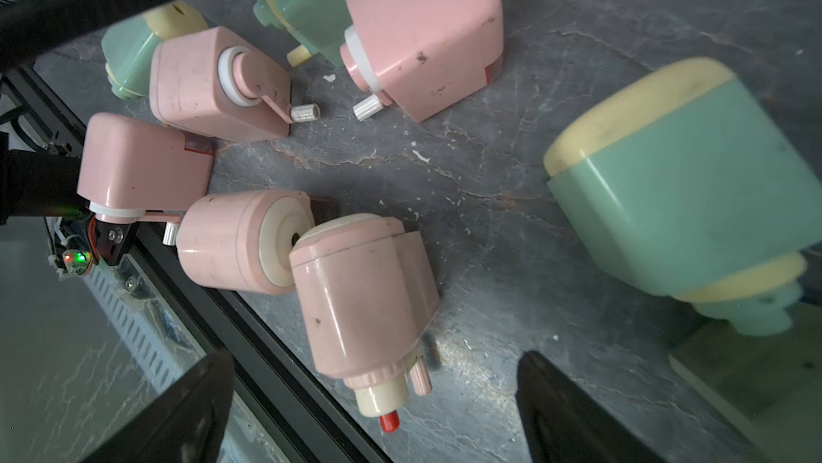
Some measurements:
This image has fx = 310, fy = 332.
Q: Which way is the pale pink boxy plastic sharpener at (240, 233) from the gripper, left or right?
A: Relative to my fingers, the pale pink boxy plastic sharpener at (240, 233) is on my left.
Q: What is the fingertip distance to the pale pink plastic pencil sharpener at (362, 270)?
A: Distance from the fingertips to the pale pink plastic pencil sharpener at (362, 270): 0.044 m.
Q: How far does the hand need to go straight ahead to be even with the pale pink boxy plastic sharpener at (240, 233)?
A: The gripper's remaining advance to be level with the pale pink boxy plastic sharpener at (240, 233) is 0.068 m.
